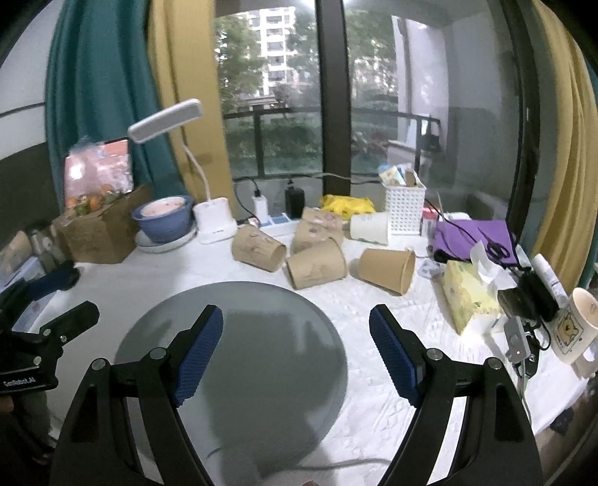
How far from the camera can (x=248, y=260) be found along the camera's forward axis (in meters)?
0.410

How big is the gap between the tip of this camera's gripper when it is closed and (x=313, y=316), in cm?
18.9

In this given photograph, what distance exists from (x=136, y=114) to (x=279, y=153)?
1.478 ft

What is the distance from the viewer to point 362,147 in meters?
0.596

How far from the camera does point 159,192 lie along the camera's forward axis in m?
0.559

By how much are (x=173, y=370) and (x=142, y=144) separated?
2.202ft

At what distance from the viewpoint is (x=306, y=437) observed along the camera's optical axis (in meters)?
0.160

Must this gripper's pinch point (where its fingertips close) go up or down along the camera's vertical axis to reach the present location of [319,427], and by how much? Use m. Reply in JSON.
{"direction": "down", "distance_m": 0.140}

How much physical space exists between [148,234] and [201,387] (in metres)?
0.405

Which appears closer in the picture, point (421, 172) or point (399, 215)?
point (399, 215)

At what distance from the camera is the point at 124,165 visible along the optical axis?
467 mm

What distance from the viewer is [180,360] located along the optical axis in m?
0.069

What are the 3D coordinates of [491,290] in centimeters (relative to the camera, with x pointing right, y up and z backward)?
(27.6, -6.6, -23.4)

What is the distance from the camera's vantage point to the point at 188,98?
0.397 meters

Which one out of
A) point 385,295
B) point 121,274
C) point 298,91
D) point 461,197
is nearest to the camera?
point 385,295

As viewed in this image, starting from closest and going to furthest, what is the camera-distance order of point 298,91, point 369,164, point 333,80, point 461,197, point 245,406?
1. point 245,406
2. point 333,80
3. point 298,91
4. point 369,164
5. point 461,197

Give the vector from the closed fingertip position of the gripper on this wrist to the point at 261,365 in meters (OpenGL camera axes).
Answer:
(-0.043, -0.104, -0.110)

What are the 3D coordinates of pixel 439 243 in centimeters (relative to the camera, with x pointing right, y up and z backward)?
(29.1, 0.2, -40.6)

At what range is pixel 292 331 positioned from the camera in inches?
11.23

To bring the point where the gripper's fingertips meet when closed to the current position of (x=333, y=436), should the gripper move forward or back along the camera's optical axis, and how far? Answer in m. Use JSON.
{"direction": "forward", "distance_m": 0.030}

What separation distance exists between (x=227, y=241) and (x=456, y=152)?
780mm

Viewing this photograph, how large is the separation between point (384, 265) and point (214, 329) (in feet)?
0.913

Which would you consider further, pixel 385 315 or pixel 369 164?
pixel 369 164

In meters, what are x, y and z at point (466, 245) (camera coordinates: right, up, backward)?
(0.344, -0.004, -0.375)

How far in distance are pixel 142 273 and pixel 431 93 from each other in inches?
35.86

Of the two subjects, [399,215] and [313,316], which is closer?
[313,316]

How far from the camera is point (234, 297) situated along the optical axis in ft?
1.144
